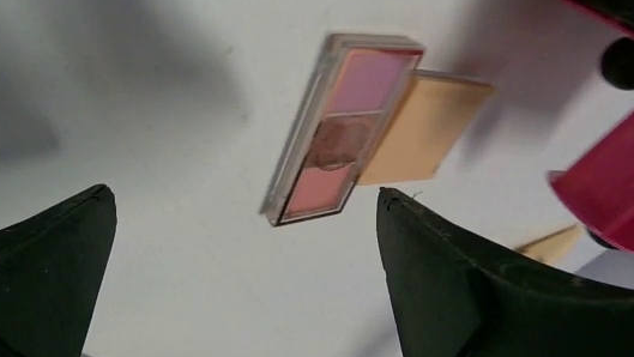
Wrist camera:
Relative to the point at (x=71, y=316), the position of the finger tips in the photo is higher.
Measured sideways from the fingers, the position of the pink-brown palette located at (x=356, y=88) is 4.7 cm right.
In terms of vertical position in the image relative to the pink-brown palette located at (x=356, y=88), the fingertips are further down.
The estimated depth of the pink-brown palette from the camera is 20.6 cm.
